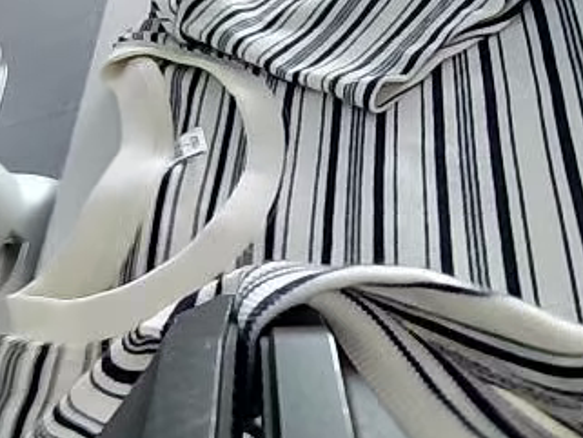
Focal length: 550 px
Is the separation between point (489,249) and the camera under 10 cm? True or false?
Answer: False
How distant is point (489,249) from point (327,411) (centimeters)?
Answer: ~11.8 cm
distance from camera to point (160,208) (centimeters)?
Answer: ~20.4 cm
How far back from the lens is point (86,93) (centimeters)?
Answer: ~28.3 cm
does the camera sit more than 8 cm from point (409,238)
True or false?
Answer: True
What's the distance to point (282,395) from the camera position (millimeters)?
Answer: ~67 mm
